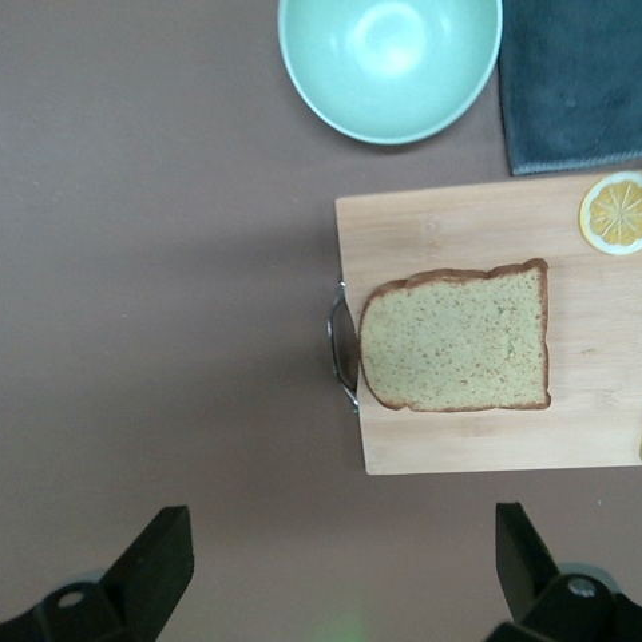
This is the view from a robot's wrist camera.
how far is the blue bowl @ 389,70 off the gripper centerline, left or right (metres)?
Right by 0.020m.
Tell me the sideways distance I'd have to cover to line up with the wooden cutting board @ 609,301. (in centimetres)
Right by 18.7cm.
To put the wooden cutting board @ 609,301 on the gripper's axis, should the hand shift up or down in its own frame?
Up.
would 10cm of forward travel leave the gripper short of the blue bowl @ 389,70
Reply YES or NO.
YES.
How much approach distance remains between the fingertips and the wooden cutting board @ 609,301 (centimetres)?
23.1cm.
